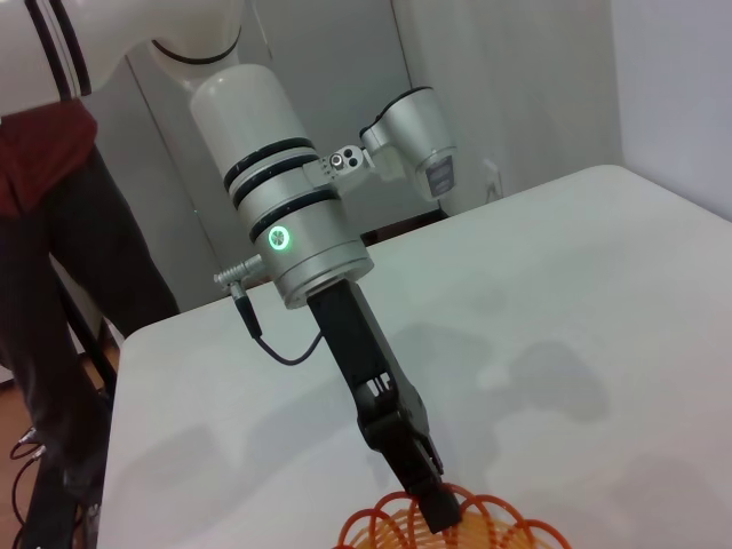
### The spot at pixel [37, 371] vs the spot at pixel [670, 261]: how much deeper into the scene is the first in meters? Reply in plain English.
My estimate is 0.7 m.

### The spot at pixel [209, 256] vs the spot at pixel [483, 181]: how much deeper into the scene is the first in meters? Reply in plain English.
My estimate is 0.3 m.

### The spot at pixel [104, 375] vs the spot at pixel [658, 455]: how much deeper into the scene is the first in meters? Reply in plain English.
My estimate is 1.3 m.

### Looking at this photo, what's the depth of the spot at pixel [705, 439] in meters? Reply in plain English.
0.5 m, roughly.

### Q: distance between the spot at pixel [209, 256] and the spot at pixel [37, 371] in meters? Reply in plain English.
Somewhere around 0.8 m.

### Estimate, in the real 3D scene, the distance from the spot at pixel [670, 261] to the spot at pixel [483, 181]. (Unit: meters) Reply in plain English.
About 1.2 m, straight-line.

